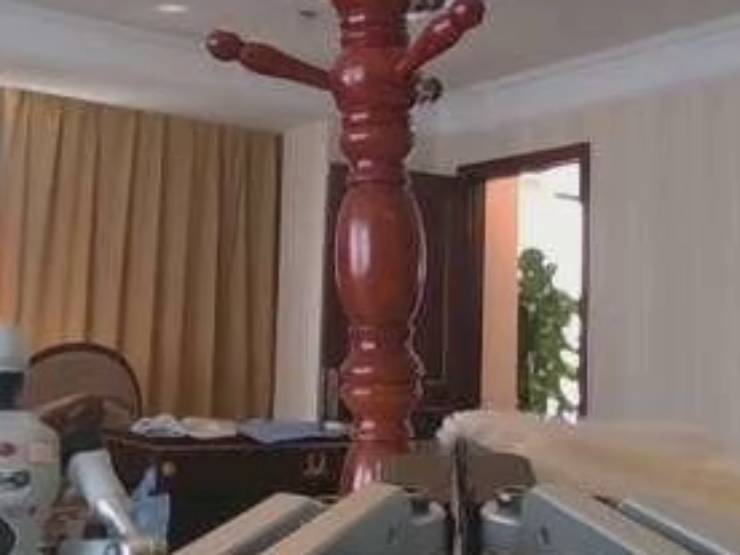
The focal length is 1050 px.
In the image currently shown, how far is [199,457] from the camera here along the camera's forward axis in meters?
3.324

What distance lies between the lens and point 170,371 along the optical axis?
5374mm

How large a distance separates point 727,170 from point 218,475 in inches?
93.19

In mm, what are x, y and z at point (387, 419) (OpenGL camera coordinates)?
(16, -128, -955)

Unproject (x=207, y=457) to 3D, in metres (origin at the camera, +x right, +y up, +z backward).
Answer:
(-0.508, -0.563, -3.343)

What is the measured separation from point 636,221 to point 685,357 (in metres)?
0.650

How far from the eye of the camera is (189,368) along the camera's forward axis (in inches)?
213.94

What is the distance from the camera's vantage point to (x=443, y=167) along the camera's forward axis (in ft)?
18.538

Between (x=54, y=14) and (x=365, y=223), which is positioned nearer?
(x=365, y=223)

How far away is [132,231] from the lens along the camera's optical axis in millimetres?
5290

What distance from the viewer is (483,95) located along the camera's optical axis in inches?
215.26

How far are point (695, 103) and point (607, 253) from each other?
30.66 inches

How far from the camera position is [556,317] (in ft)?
17.532

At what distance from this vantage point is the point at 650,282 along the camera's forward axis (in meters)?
4.499

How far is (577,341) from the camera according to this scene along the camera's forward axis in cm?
489.6

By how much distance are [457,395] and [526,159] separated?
1.244 m

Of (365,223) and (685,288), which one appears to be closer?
(365,223)

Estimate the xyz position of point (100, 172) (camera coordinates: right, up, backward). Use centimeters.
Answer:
(-132.8, 52.1, -520.0)

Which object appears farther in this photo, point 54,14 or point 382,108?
point 54,14

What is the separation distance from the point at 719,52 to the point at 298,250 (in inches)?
90.22

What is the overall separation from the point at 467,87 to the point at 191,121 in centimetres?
146.3
